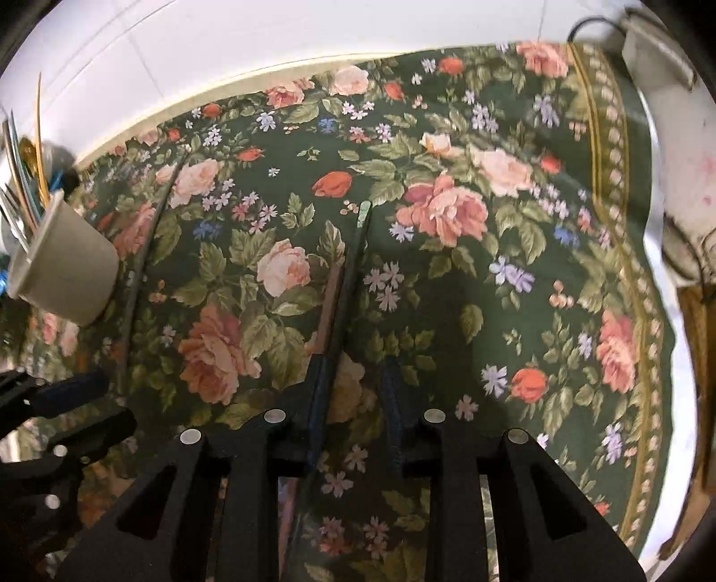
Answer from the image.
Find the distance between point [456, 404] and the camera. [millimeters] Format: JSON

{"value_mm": 114}

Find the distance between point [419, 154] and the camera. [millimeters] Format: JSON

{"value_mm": 186}

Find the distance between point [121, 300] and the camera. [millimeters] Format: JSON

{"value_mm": 166}

